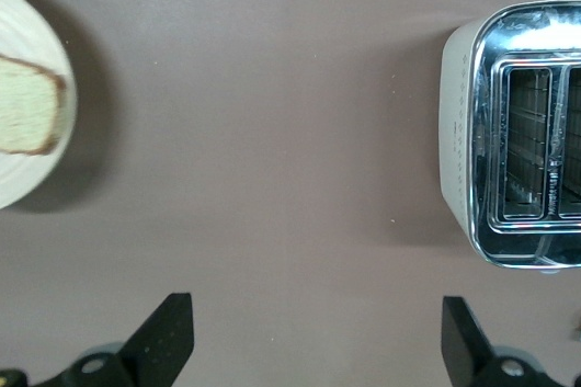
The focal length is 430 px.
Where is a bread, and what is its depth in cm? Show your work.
Position in the image: (29, 89)
Opposite edges: (30, 64), (30, 154)
Size in the image = 154 - 64 = 90 px
True size: about 11.8 cm
Depth = focal length * true size / size in the image = 430 * 11.8 / 90 = 56.4 cm
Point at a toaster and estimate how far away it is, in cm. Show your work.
Position in the image: (542, 88)
Opposite edges: (534, 267), (545, 1)
Size in the image = sqrt((545 - 534)^2 + (267 - 1)^2) = 266 px
True size: about 24.9 cm
Depth = focal length * true size / size in the image = 430 * 24.9 / 266 = 40.3 cm
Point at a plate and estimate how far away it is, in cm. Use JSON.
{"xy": [25, 38], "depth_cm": 54.3}
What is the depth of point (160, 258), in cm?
61.2
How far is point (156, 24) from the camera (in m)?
0.551
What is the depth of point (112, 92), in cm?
57.1
